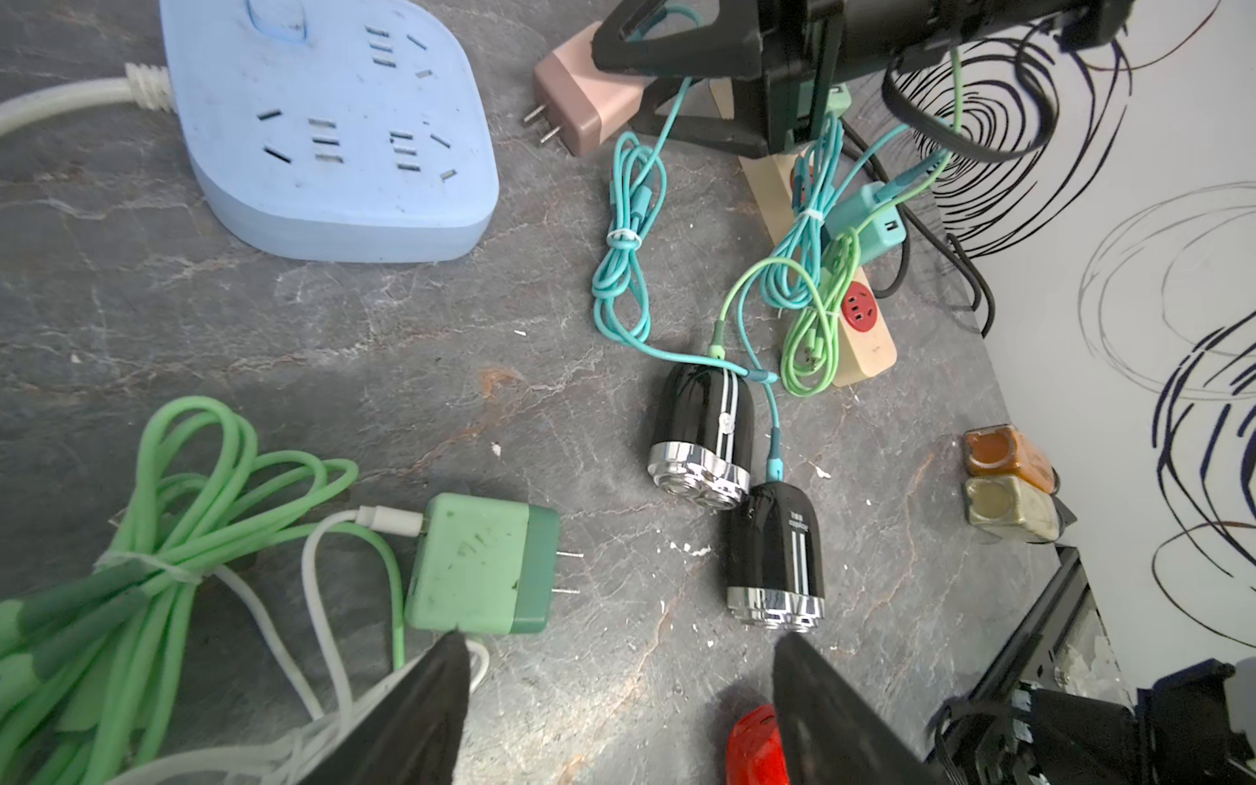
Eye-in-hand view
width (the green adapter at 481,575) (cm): 4.8
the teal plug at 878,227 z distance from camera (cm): 27.6
